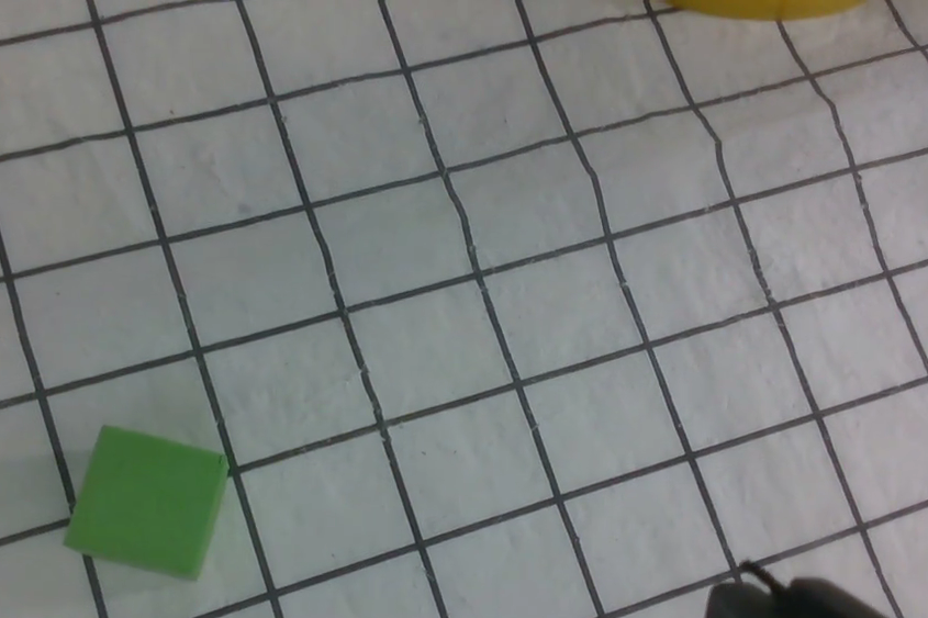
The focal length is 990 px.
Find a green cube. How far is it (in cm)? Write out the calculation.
Location: (152, 490)
Opposite edges: (82, 485), (214, 520)
Size in the image = √((214 - 82)² + (520 - 485)²) = 137 px
True size ≈ 3.6 cm
Distance from the camera = focal length × true size / size in the image = 990 × 3.6 / 137 = 26.0 cm
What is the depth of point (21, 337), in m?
0.306
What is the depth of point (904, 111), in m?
0.384
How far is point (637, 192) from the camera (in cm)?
35.5
